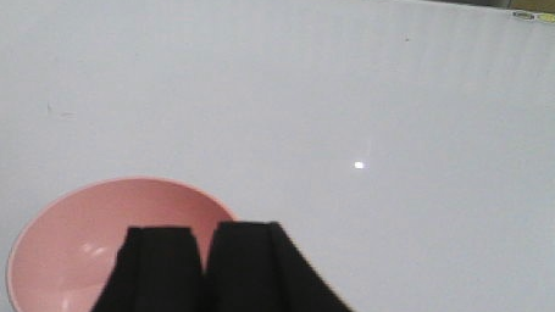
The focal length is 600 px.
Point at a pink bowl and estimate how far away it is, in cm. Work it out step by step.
Position in the image: (62, 257)
Endpoints: (12, 303), (197, 189)
Size in pixels = √((197 − 12)² + (303 − 189)²) = 217 px
Physical size ≈ 13.0 cm
Distance from the camera = focal length × physical size ÷ size in pixels = 600 × 13.0 ÷ 217 = 35.9 cm
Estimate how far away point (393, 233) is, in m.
0.43
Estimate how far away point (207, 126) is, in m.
0.54
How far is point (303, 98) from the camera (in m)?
0.58
